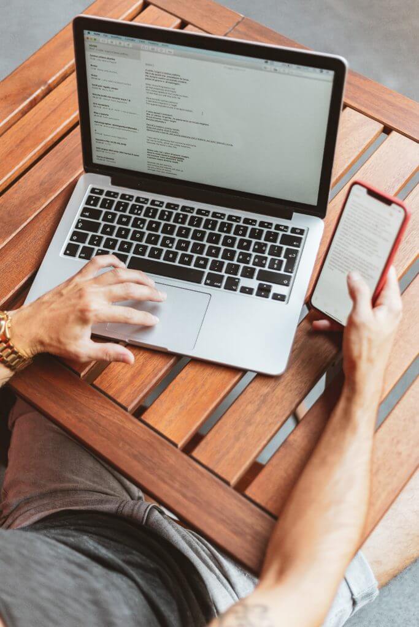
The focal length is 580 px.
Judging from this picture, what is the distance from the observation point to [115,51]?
2.53 ft

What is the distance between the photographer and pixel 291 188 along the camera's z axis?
2.72ft

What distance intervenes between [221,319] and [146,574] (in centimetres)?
37

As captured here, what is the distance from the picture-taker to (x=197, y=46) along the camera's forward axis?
741mm

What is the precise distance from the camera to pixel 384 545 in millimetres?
1002

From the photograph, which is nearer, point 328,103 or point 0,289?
point 328,103

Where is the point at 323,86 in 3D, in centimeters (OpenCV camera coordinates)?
(14, -28, 72)

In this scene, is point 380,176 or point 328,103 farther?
point 380,176

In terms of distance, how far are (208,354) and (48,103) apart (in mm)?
566

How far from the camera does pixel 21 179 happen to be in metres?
0.96

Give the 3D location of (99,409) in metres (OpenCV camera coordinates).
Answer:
(-0.15, 0.13, 0.78)

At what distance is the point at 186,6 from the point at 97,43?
0.40 m

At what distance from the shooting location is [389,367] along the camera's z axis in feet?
2.56

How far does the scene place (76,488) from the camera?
92 cm

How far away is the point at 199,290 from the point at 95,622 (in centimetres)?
45

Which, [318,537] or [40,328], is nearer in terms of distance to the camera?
[318,537]

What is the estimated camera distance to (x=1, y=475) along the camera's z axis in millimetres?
1176

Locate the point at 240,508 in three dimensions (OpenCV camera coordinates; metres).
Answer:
(0.04, 0.24, 0.71)

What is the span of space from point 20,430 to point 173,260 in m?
0.45

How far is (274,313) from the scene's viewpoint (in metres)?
0.80

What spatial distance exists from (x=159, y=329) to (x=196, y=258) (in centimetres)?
12

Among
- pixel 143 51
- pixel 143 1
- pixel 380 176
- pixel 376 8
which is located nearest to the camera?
pixel 143 51

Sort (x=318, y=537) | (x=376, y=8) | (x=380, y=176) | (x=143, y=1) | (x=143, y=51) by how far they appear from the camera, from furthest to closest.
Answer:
1. (x=376, y=8)
2. (x=143, y=1)
3. (x=380, y=176)
4. (x=143, y=51)
5. (x=318, y=537)
